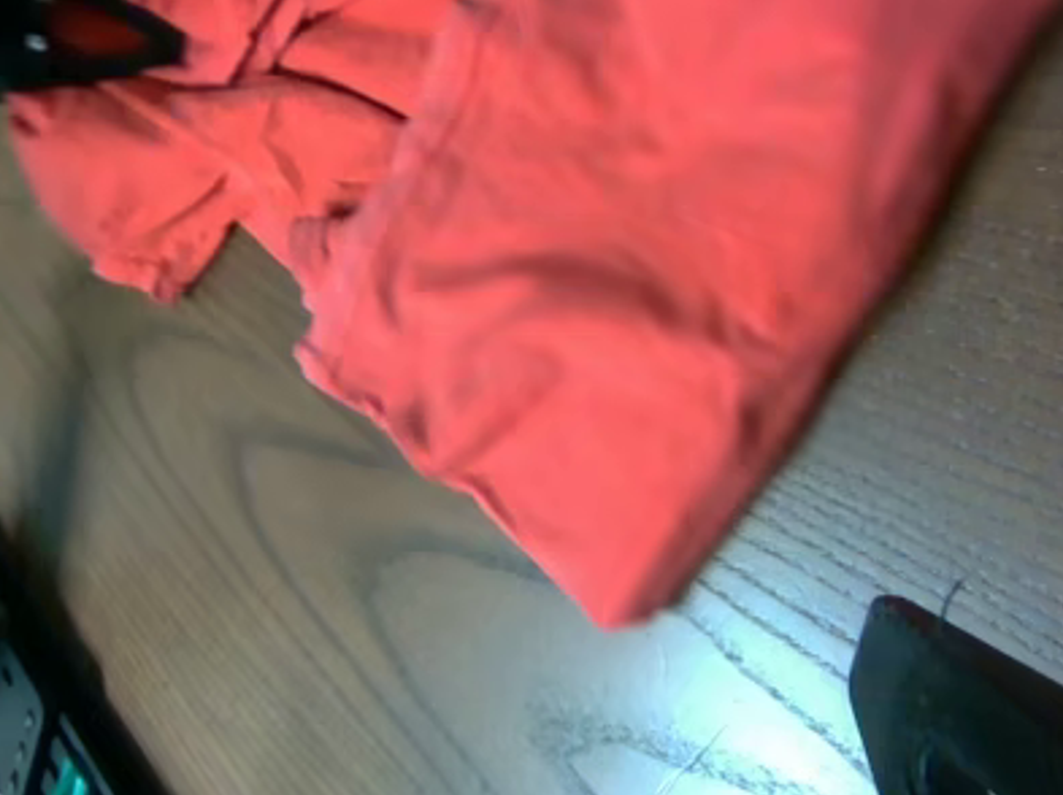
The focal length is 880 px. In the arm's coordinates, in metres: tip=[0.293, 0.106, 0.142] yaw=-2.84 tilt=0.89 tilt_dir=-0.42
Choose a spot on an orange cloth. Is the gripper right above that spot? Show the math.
Orange cloth: at (582, 141)
Going straight down, the gripper lands at: (869, 543)
Error right in the image ≈ -0.062 m
Error up in the image ≈ 0.106 m
Image right, in the arm's axes = (cos(yaw), sin(yaw)) = (cos(-2.84), sin(-2.84)) = (-0.955, -0.297)
Image up, in the arm's axes = (-sin(yaw), cos(yaw)) = (0.297, -0.955)
Move = error right · image right + error up · image up = -0.062 · (-0.955, -0.297) + 0.106 · (0.297, -0.955) = (0.091, -0.083) m
Goal = tip + move = (0.293, 0.106) + (0.091, -0.083) = (0.384, 0.023) m
Length of the move = √(0.091² + (-0.083)²) = 0.123 m
Lined up (within 0.02 m)? 0.123 ≥ 0.02, so no
